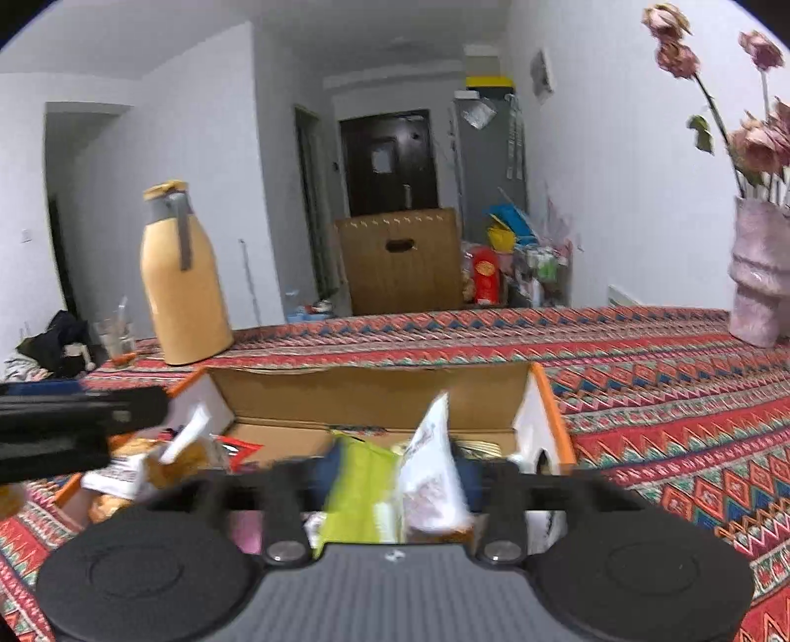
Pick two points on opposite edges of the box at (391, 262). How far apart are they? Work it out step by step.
True size ≈ 37.2 cm
Endpoints: (344, 265), (460, 258)
Size in the image = √((460 - 344)² + (265 - 258)²) = 116 px
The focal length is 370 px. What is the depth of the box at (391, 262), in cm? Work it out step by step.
Distance = focal length · true size / size in the image = 370 · 37.2 / 116 = 118.7 cm
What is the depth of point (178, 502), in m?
0.072
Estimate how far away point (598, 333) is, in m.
0.496
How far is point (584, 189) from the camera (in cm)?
146.1
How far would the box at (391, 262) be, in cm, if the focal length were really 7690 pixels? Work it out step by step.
Distance = focal length · true size / size in the image = 7690 · 37.2 / 116 = 2466.1 cm
